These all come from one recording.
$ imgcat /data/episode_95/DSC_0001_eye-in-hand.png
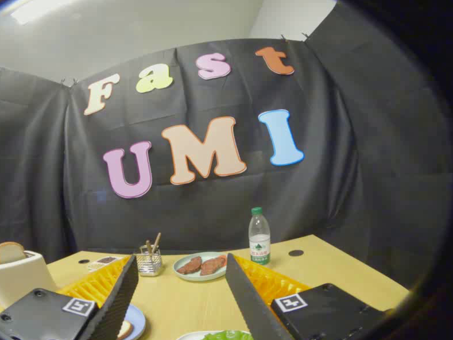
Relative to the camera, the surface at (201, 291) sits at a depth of forty centimetres.
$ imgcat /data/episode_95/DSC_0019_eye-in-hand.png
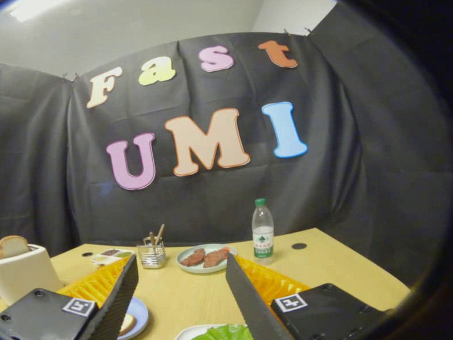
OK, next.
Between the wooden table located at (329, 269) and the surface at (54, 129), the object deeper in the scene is the surface at (54, 129).
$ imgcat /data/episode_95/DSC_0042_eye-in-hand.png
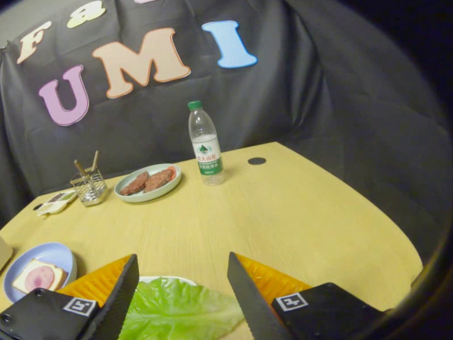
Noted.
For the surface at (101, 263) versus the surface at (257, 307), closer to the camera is the surface at (257, 307).
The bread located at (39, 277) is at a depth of fifteen centimetres.
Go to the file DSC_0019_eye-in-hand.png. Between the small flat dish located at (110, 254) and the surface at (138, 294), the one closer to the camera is the surface at (138, 294).
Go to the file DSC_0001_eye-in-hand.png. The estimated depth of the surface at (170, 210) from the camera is eighty-four centimetres.
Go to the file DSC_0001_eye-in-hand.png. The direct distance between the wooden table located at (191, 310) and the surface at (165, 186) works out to sixty-six centimetres.
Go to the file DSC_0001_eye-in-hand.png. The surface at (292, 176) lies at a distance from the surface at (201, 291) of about sixty-five centimetres.
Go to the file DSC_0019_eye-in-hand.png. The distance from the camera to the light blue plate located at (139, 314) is twenty-four centimetres.
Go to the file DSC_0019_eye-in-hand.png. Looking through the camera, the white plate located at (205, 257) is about fifty-four centimetres away.
